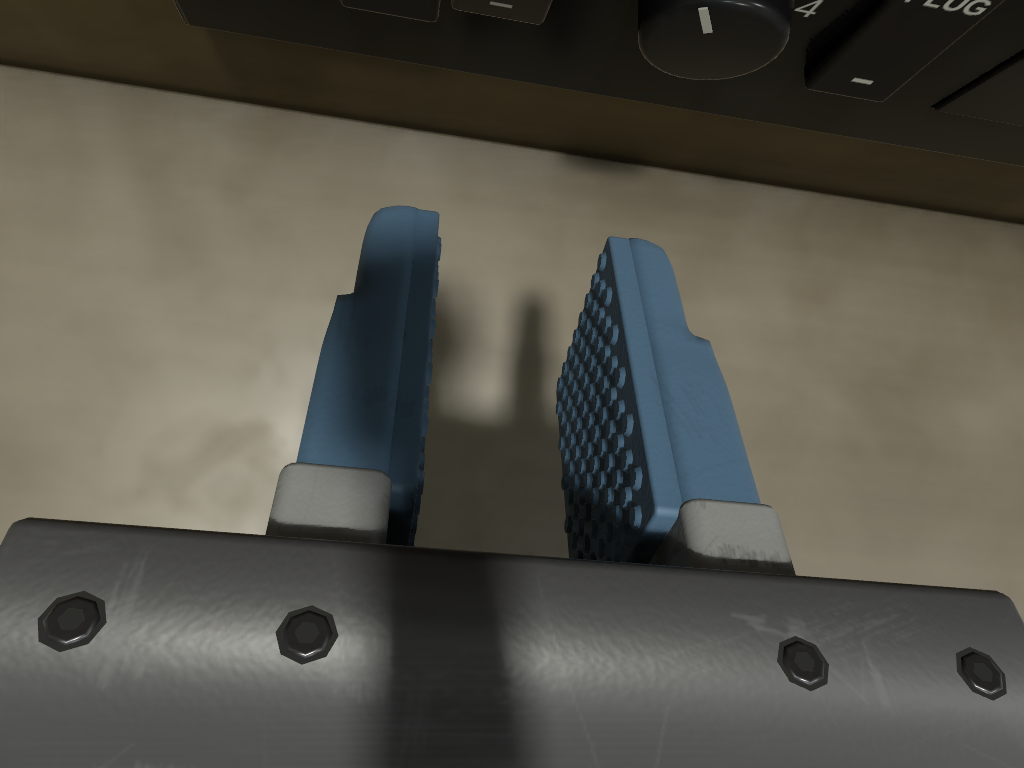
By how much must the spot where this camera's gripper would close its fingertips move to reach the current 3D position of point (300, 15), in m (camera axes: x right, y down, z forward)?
(-0.050, -0.077, 0.051)

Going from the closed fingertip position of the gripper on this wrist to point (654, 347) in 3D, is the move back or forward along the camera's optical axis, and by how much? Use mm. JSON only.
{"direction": "back", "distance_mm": 29}

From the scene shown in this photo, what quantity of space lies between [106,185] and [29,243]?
0.030m

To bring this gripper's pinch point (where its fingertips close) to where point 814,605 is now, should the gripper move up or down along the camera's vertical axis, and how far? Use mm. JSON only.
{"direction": "down", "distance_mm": 34}

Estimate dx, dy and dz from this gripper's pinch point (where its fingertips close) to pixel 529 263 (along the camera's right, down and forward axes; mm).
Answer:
(7, -30, 132)

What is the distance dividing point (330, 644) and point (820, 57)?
0.173 m

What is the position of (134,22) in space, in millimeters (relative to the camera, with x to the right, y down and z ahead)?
(-106, -101, 210)

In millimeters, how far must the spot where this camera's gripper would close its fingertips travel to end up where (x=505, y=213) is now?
140

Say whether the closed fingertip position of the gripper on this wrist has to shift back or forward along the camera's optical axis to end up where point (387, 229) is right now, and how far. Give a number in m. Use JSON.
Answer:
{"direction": "back", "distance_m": 0.022}

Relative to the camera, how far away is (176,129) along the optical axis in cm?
24.7

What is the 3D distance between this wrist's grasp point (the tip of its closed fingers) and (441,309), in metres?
0.129

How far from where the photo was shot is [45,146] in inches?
9.48

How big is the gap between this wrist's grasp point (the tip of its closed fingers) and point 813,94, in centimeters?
12.1

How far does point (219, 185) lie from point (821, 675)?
239 mm

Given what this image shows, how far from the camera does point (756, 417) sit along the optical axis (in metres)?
0.272

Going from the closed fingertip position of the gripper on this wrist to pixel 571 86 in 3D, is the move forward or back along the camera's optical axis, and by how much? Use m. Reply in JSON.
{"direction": "forward", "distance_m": 0.073}

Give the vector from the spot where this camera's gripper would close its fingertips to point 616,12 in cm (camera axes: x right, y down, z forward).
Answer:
(2.5, -7.0, 3.7)

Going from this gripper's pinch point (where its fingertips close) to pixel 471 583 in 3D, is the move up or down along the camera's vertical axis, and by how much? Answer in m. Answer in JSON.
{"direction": "down", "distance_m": 0.030}

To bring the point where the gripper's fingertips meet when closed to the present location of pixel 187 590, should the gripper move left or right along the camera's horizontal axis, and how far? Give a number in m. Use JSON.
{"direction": "left", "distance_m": 0.025}

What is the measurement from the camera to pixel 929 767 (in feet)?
0.205
